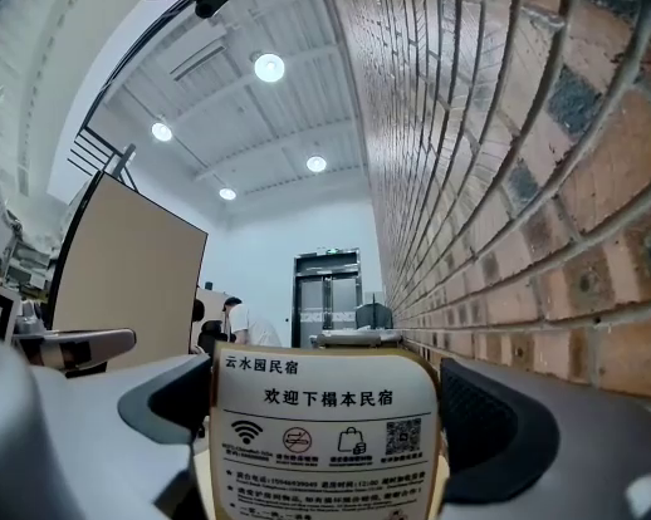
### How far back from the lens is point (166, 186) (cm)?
413.6

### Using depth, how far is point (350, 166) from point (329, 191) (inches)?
40.0

